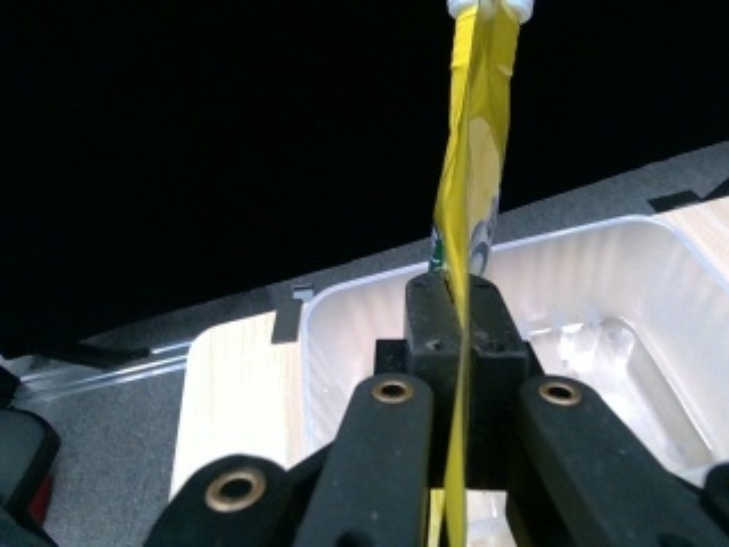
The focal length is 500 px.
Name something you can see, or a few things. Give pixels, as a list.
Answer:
- clear plastic tub (648, 283)
- yellow spouted pouch (474, 172)

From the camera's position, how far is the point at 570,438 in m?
0.060

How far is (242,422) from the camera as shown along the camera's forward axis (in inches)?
14.41

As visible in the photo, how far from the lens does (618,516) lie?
0.048 meters

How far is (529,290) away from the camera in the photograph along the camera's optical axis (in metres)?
0.334

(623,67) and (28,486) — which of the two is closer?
(28,486)

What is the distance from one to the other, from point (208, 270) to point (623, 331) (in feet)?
2.742

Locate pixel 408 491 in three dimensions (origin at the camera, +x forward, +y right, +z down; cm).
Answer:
(5.3, 0.5, 2.4)

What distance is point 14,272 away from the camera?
37.69 inches

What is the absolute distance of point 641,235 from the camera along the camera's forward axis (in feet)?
0.988

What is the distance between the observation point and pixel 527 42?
79.9cm

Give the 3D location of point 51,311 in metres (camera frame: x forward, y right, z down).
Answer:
(1.039, -0.630, 0.076)

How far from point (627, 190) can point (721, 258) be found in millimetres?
1035

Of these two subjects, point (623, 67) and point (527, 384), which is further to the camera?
point (623, 67)

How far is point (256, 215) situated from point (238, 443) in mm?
629

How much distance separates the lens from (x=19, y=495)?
308mm

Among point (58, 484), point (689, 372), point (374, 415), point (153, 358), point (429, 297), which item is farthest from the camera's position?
point (153, 358)

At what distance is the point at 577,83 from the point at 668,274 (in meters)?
0.694
